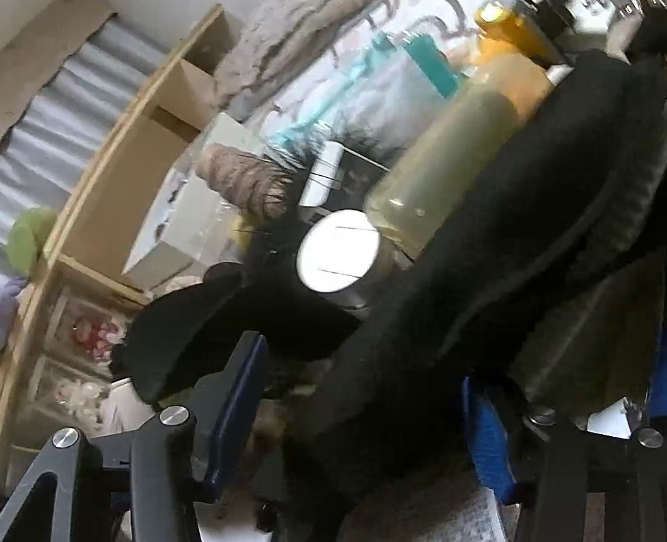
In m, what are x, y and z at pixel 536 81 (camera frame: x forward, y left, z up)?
(0.152, -0.097, 0.090)

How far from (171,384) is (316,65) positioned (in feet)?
2.388

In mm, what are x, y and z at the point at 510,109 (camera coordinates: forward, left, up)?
(160, -84, 76)

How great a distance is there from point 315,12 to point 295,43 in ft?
0.292

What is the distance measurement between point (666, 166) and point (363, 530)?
154mm

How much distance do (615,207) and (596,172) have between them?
10 mm

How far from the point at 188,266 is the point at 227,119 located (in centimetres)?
29.8

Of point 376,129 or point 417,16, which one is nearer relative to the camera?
point 376,129

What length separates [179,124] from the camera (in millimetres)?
1218

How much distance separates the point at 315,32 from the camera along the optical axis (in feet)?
2.389

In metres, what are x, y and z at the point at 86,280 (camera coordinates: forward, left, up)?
(0.747, 0.557, -0.031)

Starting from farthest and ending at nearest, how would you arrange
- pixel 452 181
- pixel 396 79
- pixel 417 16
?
pixel 417 16 > pixel 396 79 > pixel 452 181

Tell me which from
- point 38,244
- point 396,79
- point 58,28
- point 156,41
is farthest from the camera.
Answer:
point 156,41

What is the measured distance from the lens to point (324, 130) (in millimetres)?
294

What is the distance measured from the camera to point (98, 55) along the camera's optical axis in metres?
1.082

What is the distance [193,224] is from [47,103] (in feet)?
3.113

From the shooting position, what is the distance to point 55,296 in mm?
720

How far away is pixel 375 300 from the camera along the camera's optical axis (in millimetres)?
209

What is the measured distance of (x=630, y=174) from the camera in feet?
0.247

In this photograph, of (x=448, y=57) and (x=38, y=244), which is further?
(x=38, y=244)

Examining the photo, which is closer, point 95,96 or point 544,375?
point 544,375

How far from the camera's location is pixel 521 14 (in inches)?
7.54

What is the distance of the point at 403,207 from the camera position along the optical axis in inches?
7.17
